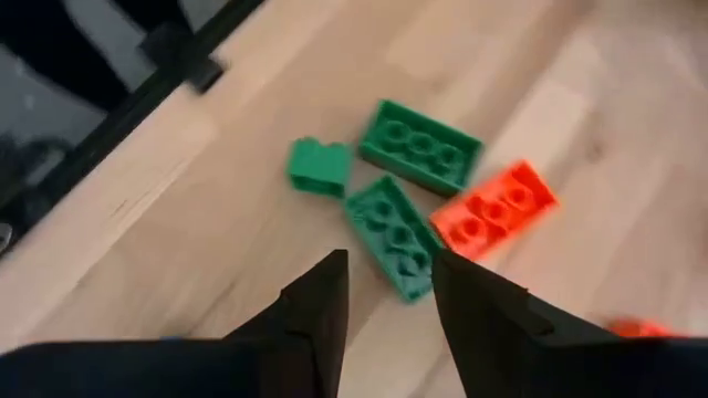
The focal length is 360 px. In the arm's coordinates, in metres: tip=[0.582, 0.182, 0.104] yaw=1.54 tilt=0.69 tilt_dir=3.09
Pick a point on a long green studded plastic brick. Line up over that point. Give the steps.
Long green studded plastic brick: pixel (394, 239)
Going straight down, the gripper lands at: (373, 289)
Offset right in the picture ~ 0.010 m
Offset up in the picture ~ 0.025 m
Picture right, in the arm's axes = (cos(yaw), sin(yaw)) = (cos(1.54), sin(1.54)) = (0.031, 1.000)
Picture up, in the arm's axes = (-sin(yaw), cos(yaw)) = (-1.000, 0.031)
Move = offset right * picture right + offset up * picture up = 0.010 * (0.031, 1.000) + 0.025 * (-1.000, 0.031) = (-0.025, 0.011) m
Target = tip + move = (0.582, 0.182) + (-0.025, 0.011) = (0.557, 0.193) m
Length of the move = sqrt((-0.025)**2 + 0.011**2) = 0.027 m
Lined up before moving (within 0.02 m)? 0.027 >= 0.02, so no
